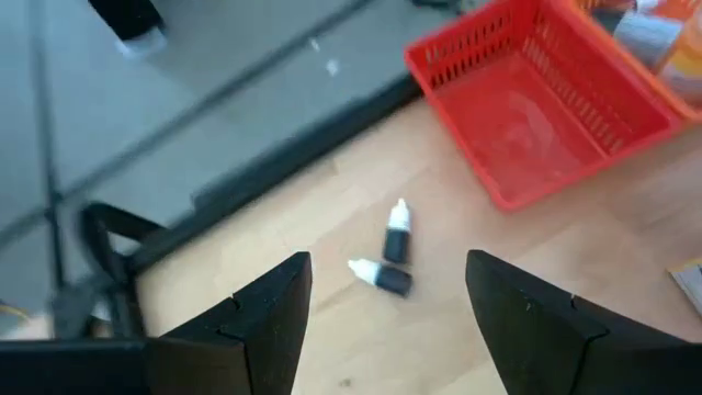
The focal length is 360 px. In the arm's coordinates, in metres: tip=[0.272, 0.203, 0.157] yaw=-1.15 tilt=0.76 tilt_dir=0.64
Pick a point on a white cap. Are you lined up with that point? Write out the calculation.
White cap: at (398, 223)
Where the gripper would land, going straight down: (416, 311)
Offset right in the image ≈ -0.008 m
Offset up in the image ≈ 0.063 m
Image right, in the arm's axes = (cos(yaw), sin(yaw)) = (cos(-1.15), sin(-1.15)) = (0.408, -0.913)
Image up, in the arm's axes = (-sin(yaw), cos(yaw)) = (0.913, 0.408)
Move = offset right × image right + offset up × image up = -0.008 × (0.408, -0.913) + 0.063 × (0.913, 0.408) = (0.054, 0.033) m
Target = tip + move = (0.272, 0.203) + (0.054, 0.033) = (0.326, 0.236) m
Length of the move = √(0.054² + 0.033²) = 0.063 m
Lined up (within 0.02 m)? 0.063 ≥ 0.02, so no
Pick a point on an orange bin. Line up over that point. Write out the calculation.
Orange bin: at (550, 110)
Where the gripper would land, going straight down: (416, 311)
Offset right in the image ≈ 0.118 m
Offset up in the image ≈ 0.150 m
Image right, in the arm's axes = (cos(yaw), sin(yaw)) = (cos(-1.15), sin(-1.15)) = (0.408, -0.913)
Image up, in the arm's axes = (-sin(yaw), cos(yaw)) = (0.913, 0.408)
Move = offset right × image right + offset up × image up = 0.118 × (0.408, -0.913) + 0.150 × (0.913, 0.408) = (0.185, -0.047) m
Target = tip + move = (0.272, 0.203) + (0.185, -0.047) = (0.457, 0.156) m
Length of the move = √(0.185² + (-0.047)²) = 0.191 m
Lined up before the move (within 0.02 m)? 0.191 ≥ 0.02, so no
